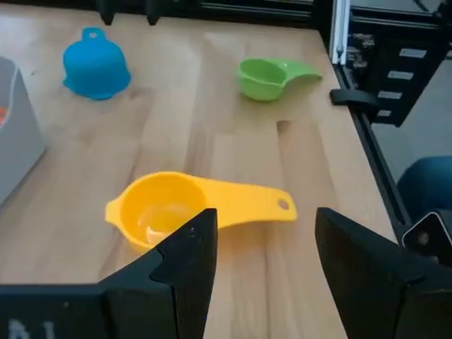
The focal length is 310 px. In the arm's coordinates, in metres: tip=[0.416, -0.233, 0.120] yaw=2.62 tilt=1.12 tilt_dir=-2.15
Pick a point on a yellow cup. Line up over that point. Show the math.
Yellow cup: at (168, 197)
Going straight down, the gripper lands at: (229, 331)
Offset right in the picture: about -0.052 m
Offset up in the picture: about 0.091 m
Picture right, in the arm's axes = (cos(yaw), sin(yaw)) = (cos(2.62), sin(2.62)) = (-0.867, 0.498)
Picture up, in the arm's axes = (-sin(yaw), cos(yaw)) = (-0.498, -0.867)
Move = offset right * picture right + offset up * picture up = -0.052 * (-0.867, 0.498) + 0.091 * (-0.498, -0.867) = (0.000, -0.105) m
Target = tip + move = (0.416, -0.233) + (0.000, -0.105) = (0.416, -0.338) m
Length of the move = sqrt(0.000^2 + (-0.105)^2) = 0.105 m
Lined up already (within 0.02 m)? 0.105 >= 0.02, so no
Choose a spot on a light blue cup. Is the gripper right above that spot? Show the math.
Light blue cup: at (98, 75)
Going straight down, the gripper lands at: (229, 331)
Offset right in the picture: about -0.150 m
Offset up in the picture: about 0.239 m
Picture right, in the arm's axes = (cos(yaw), sin(yaw)) = (cos(2.62), sin(2.62)) = (-0.867, 0.498)
Picture up, in the arm's axes = (-sin(yaw), cos(yaw)) = (-0.498, -0.867)
Move = offset right * picture right + offset up * picture up = -0.150 * (-0.867, 0.498) + 0.239 * (-0.498, -0.867) = (0.011, -0.282) m
Target = tip + move = (0.416, -0.233) + (0.011, -0.282) = (0.427, -0.515) m
Length of the move = sqrt(0.011^2 + (-0.282)^2) = 0.282 m
Lined up (within 0.02 m)? 0.282 >= 0.02, so no
